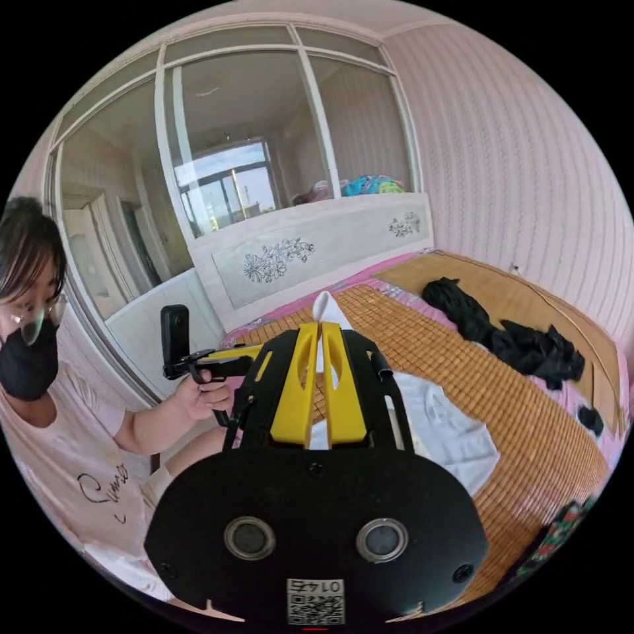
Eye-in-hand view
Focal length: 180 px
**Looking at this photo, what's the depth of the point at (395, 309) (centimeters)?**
about 82.7 centimeters

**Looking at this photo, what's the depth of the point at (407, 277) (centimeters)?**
about 106.7 centimeters

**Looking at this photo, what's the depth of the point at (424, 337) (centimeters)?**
about 64.9 centimeters

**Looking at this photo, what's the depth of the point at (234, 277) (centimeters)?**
about 86.8 centimeters

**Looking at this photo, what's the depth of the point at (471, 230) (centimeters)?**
about 104.1 centimeters

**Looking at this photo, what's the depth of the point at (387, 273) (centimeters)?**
about 114.4 centimeters

